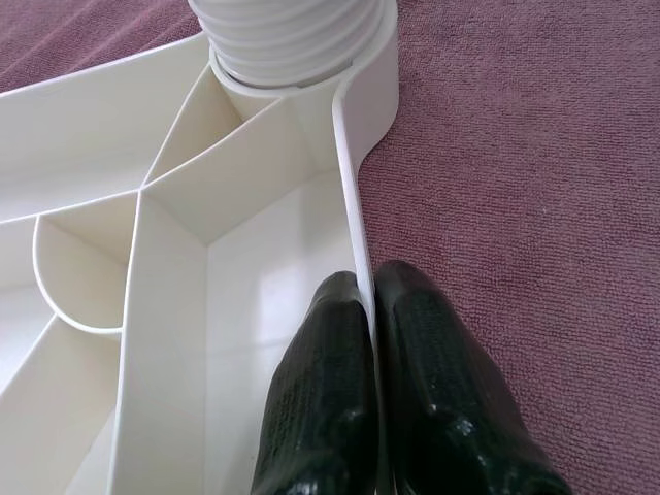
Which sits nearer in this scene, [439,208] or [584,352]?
[584,352]

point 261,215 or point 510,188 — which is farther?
point 261,215

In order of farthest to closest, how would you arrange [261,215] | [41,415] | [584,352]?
1. [261,215]
2. [41,415]
3. [584,352]

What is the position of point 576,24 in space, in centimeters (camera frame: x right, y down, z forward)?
(8.5, -7.7, 14.5)

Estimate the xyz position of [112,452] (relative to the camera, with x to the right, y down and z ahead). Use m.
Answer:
(-0.049, 0.046, 0.093)

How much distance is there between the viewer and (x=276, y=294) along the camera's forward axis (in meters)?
0.137

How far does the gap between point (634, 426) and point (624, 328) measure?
0.022m

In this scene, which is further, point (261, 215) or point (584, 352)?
point (261, 215)

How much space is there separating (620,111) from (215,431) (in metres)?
0.154

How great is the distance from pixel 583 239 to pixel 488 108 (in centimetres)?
5.3

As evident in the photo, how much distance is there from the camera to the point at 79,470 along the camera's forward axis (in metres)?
0.126

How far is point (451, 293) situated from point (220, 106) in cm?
10.2

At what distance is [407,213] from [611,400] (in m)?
0.069

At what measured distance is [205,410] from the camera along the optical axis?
124 millimetres

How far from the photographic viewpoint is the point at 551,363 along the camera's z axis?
0.329 ft

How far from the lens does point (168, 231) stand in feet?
0.451

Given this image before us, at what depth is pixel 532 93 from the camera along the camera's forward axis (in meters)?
0.137

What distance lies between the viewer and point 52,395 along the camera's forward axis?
123mm

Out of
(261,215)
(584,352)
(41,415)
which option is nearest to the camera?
(584,352)

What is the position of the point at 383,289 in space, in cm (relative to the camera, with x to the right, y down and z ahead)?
(1.0, 0.8, 8.0)

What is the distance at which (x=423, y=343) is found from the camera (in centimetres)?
6.3

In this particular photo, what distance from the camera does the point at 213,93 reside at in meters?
0.147

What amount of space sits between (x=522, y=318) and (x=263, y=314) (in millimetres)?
76
